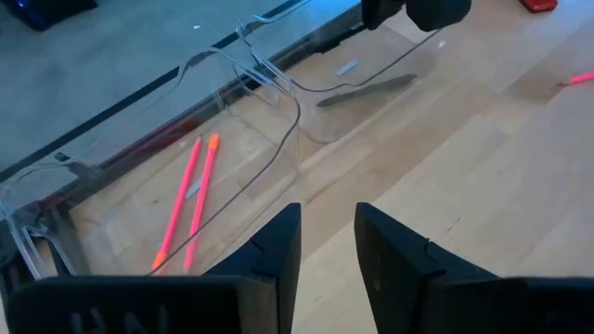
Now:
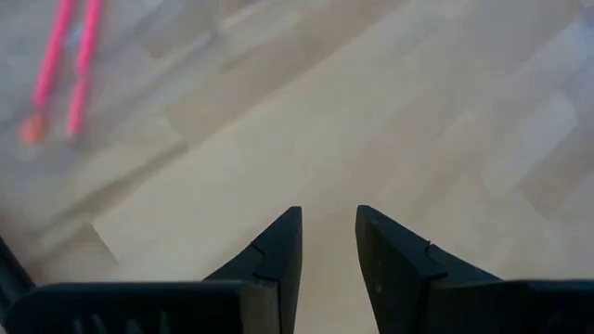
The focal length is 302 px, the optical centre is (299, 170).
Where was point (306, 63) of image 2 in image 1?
[378, 189]
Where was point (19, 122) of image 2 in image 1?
[149, 260]
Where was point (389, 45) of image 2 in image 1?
[454, 164]
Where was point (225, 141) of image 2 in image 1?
[310, 268]
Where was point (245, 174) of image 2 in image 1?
[331, 301]
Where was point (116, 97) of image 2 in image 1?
[220, 234]
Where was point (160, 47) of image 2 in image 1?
[254, 189]
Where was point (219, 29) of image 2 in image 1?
[300, 169]
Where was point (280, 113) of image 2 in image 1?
hidden
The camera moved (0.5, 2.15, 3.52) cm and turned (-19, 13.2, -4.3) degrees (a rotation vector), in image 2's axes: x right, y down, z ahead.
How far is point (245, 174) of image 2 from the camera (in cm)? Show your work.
In image 1: (331, 301)
Lens distortion: small
Corrected for the turn = (331, 301) rotated by (19, -13.2, 4.3) degrees = (255, 193)
Disparity in y = 193 − 174 = 19 px
Pixels from centre = 193 − 170 = 23 px
Depth = (focal length × move down − pixels from centre × move ahead) ÷ disparity = (302 × 2.15 − 23 × 3.52) ÷ 19 = (649.3 − 80.96) ÷ 19 = 568.34 ÷ 19 = 29.9 cm
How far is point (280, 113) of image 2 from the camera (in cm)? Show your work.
In image 1: hidden, so can't triangulate
Estimated depth ≈ 30.6 cm
